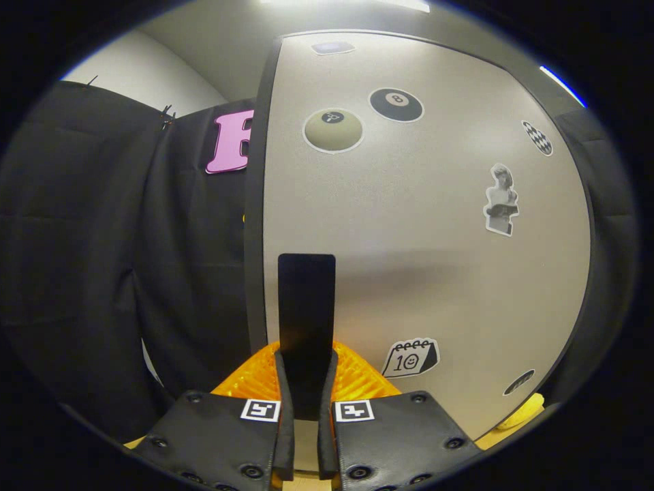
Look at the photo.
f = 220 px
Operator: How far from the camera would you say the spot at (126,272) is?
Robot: The depth is 0.529 metres.
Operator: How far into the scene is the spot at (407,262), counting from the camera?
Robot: The camera is 0.125 metres from the spot at (407,262).
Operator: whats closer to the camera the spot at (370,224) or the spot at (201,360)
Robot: The closer one is the spot at (370,224).
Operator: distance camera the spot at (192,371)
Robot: The spot at (192,371) sits about 0.553 metres away.
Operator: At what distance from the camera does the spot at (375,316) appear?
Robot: Depth: 0.127 metres.
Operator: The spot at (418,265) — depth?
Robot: The spot at (418,265) sits about 0.125 metres away.
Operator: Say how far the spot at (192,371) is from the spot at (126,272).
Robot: 0.480 metres
